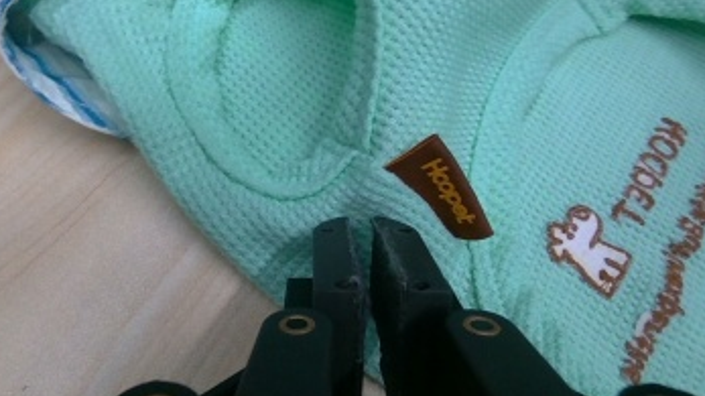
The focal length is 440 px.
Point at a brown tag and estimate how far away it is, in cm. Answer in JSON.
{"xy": [439, 187], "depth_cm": 9.6}
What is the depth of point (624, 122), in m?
0.129
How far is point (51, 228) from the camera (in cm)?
11.1
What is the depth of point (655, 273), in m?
0.106
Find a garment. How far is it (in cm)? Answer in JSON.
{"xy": [500, 106], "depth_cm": 11.8}
